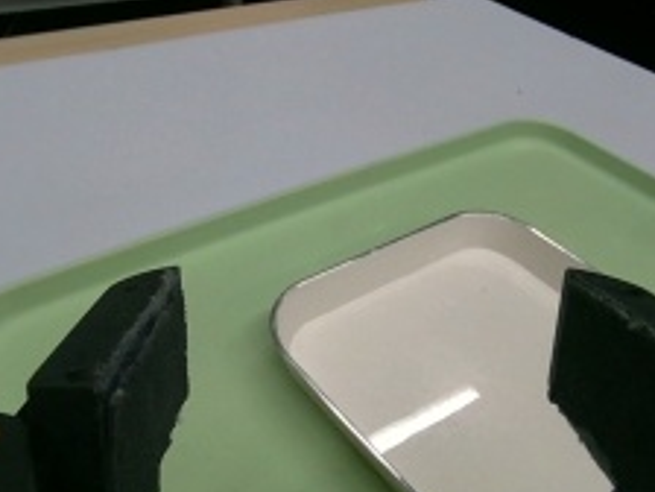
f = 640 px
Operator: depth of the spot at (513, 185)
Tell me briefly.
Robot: The distance from the camera to the spot at (513, 185) is 38.4 centimeters.
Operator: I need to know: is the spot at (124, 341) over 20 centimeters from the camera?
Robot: nope
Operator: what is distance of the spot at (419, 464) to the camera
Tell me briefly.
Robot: In camera coordinates, the spot at (419, 464) has a depth of 22.6 centimeters.
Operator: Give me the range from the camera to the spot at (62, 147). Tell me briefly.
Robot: The depth of the spot at (62, 147) is 36.6 centimeters.
